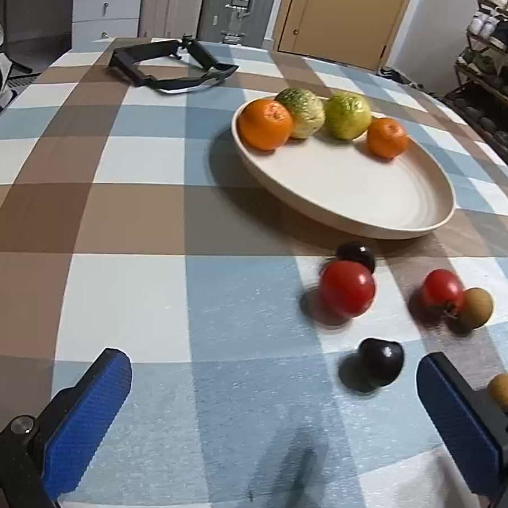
**If the photo were cut vertically halfway between the small brown fruit at (476, 309) and the large orange at (265, 122), would the large orange at (265, 122) be on the left or right piece?**
left

**If a cover slid in from the right edge of the image, would the small brown fruit at (476, 309) be hidden after or before the large orange at (265, 122)?**
before

